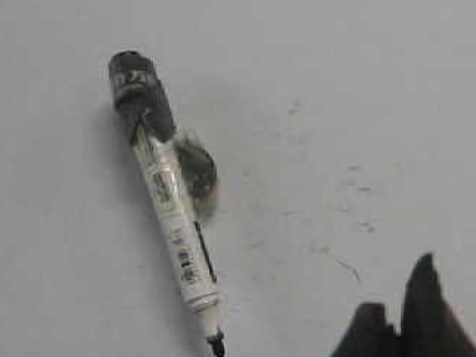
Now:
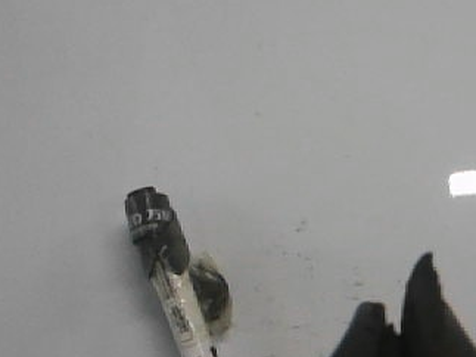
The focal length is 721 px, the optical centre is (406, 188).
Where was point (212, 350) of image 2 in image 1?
[196, 225]
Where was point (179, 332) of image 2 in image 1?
[160, 202]
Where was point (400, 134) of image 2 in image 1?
[400, 13]
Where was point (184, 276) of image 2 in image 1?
[169, 145]
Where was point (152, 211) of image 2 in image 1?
[136, 72]
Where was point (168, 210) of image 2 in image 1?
[153, 76]
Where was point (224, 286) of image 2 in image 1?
[212, 166]
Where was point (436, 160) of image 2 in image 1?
[439, 39]
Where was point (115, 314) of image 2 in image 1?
[94, 197]
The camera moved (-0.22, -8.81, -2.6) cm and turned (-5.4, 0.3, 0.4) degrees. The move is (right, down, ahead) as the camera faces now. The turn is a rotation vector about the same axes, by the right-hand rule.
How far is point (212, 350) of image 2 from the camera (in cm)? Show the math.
Match in image 1: (196, 225)
Lens distortion: small
With the camera's turn undone = (196, 225) rotated by (5.4, -0.3, -0.4) degrees = (192, 158)
Disparity in y = 158 − 350 = -192 px
Pixels from centre = 158 − 188 = -30 px
Depth = (focal length × move down − pixels from centre × move ahead) / disparity = (721 × (-8.81) − (-30) × (-2.6)) / (-192) = (-6352.01 − 78) / (-192) = -6430.01 / (-192) = 33.5 cm
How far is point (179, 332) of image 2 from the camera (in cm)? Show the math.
Match in image 1: (160, 202)
Lens distortion: small
With the camera's turn undone = (160, 202) rotated by (5.4, -0.3, -0.4) degrees = (155, 136)
Disparity in y = 136 − 332 = -196 px
Pixels from centre = 136 − 188 = -52 px
Depth = (focal length × move down − pixels from centre × move ahead) / disparity = (721 × (-8.81) − (-52) × (-2.6)) / (-196) = (-6352.01 − 135.2) / (-196) = -6487.21 / (-196) = 33.1 cm
